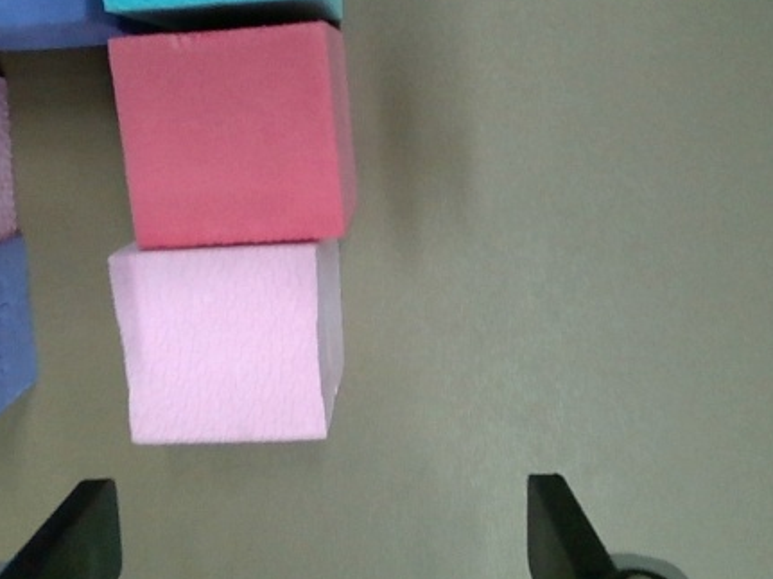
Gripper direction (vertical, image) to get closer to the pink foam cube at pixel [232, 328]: up.
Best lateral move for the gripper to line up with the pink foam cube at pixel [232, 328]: left.
